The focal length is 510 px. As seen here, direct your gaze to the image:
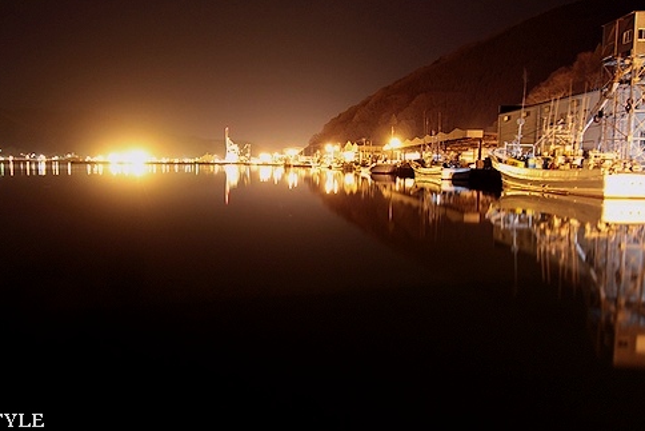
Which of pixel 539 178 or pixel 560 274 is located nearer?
pixel 560 274

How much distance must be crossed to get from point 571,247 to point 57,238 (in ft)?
40.5

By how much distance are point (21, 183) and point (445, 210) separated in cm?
3228

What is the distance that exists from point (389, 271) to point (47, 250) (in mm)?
7440

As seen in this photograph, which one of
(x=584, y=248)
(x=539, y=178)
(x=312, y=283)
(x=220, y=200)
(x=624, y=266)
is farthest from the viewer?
(x=539, y=178)

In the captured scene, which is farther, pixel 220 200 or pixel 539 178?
pixel 539 178

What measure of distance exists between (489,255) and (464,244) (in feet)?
4.27

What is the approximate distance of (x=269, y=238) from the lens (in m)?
13.0

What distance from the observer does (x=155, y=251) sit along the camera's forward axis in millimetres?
10936

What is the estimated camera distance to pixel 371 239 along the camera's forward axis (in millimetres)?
12948

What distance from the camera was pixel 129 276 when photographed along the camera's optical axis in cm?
860

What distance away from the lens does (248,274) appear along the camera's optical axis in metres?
8.98

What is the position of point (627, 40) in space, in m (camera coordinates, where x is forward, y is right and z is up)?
(25.99, 15.20, 8.78)

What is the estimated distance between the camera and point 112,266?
938cm

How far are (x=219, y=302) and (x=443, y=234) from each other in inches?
327

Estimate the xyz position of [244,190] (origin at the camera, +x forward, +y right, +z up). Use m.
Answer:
(32.26, -5.06, 1.64)

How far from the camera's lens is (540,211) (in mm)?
20195

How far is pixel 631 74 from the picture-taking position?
26.1 metres

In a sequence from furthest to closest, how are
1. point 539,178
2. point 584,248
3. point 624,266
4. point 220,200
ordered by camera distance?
point 539,178
point 220,200
point 584,248
point 624,266

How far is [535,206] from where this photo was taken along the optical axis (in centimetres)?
2254

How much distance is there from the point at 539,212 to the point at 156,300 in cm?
1635

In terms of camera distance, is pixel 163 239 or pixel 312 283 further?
pixel 163 239

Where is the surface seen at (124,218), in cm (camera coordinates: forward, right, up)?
(1673, -670, -9)
